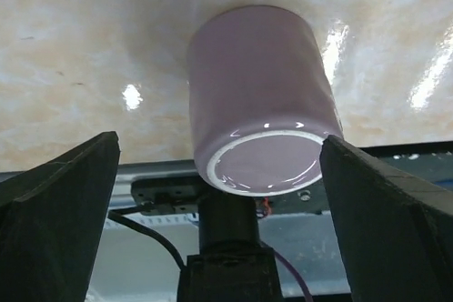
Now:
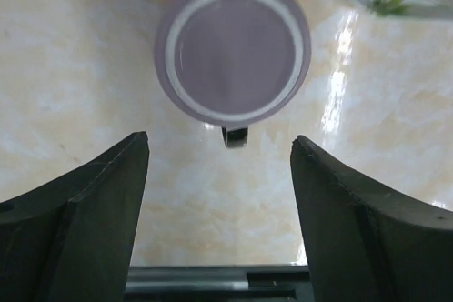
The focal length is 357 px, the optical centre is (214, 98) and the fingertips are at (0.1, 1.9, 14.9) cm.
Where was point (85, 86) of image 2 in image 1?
[64, 11]
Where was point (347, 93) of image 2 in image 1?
out of view
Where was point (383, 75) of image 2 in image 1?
out of view
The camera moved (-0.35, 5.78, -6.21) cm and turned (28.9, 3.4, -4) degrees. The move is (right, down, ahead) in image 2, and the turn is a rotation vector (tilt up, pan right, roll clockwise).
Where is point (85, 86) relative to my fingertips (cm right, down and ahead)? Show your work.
Match in image 1: (64, 11)
Lens distortion: small
Without the rotation = (64, 11) rotated by (-28.9, -3.4, 4) degrees = (38, 183)
Parallax in y = 183 - 86 = 97 px
Pixels from centre = 183 - 98 = 85 px
Depth = (focal length * move down - pixels from centre * move ahead) / parallax = (357 * 5.78 - 85 * (-6.21)) / 97 = (2063.46 - (-527.85)) / 97 = 2591.31 / 97 = 26.7 cm
Right of the camera: about -9.8 cm
Down from the camera: about -0.9 cm
From the fingertips = (right, down, depth) - fingertips = (-9.8, -0.9, 26.7) - (0.1, 1.9, 14.9) = (-9.9, -2.8, 11.8) cm
Between the fingers? no
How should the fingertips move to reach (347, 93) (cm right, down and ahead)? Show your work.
Match in image 1: out of view, so can't triangulate
Estimated depth: about 28.5 cm
Right of the camera = (x - centre x) * depth / focal length = (347 - 214) * 28.5 / 357 = 10.6 cm
Down from the camera = (y - centre y) * depth / focal length = (93 - 98) * 28.5 / 357 = -0.4 cm
From the fingertips = (right, down, depth) - fingertips = (10.6, -0.4, 28.5) - (0.1, 1.9, 14.9) = (10.5, -2.3, 13.6) cm
Between the fingers? no
